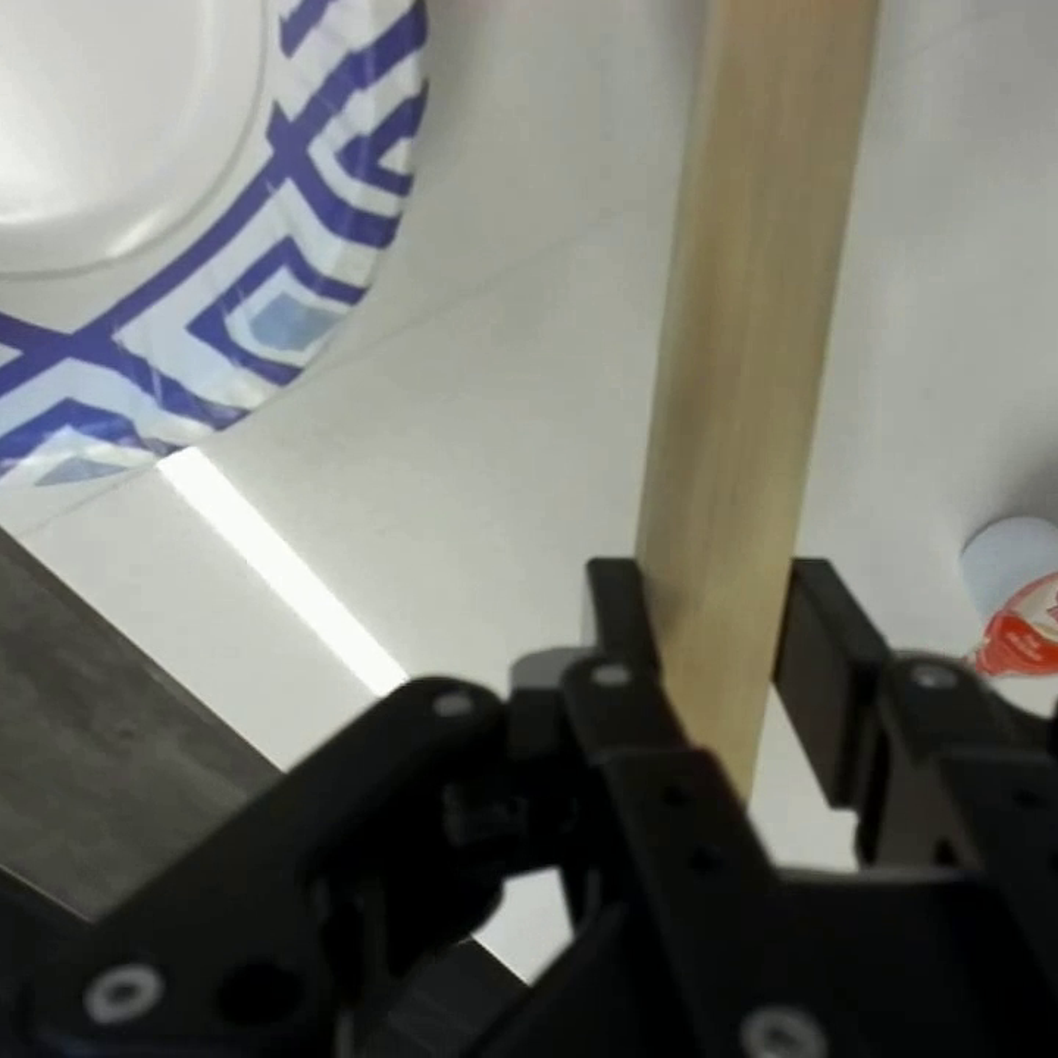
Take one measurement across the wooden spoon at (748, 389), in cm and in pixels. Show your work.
True size ~ 2.3 cm
Opposite edges: (657, 375), (817, 401)
Size in pixels = sqrt((817 - 657)**2 + (401 - 375)**2) = 162 px
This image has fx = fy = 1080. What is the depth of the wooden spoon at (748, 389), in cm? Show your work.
Depth = focal length * true size / size in pixels = 1080 * 2.3 / 162 = 15.3 cm
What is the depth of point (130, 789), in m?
1.582
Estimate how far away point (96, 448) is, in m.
0.185
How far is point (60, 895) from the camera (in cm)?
172.7
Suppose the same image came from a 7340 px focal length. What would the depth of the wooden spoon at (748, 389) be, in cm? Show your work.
Depth = focal length * true size / size in pixels = 7340 * 2.3 / 162 = 104.2 cm
